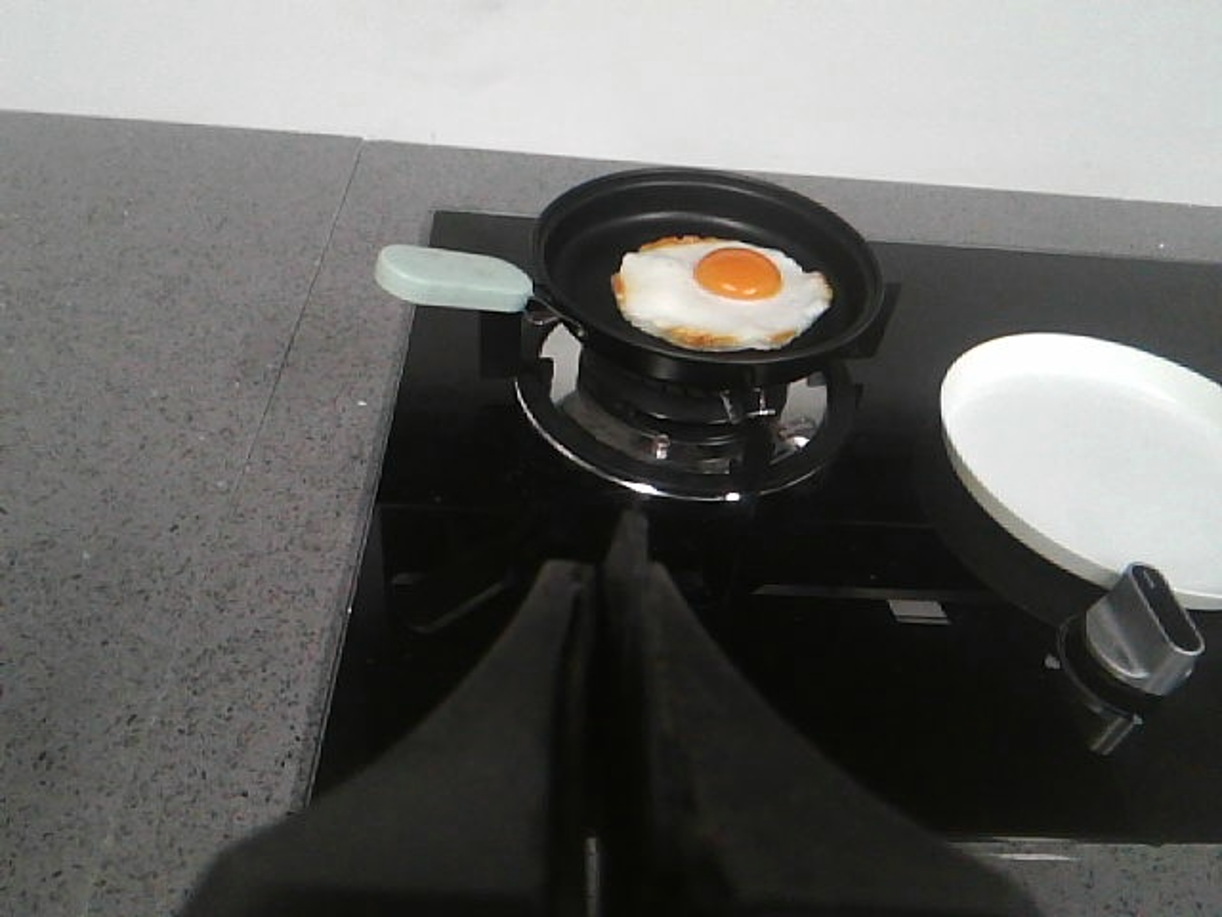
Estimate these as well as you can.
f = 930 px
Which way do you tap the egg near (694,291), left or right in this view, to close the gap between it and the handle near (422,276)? Left.
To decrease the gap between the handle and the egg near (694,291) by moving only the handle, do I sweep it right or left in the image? Right.
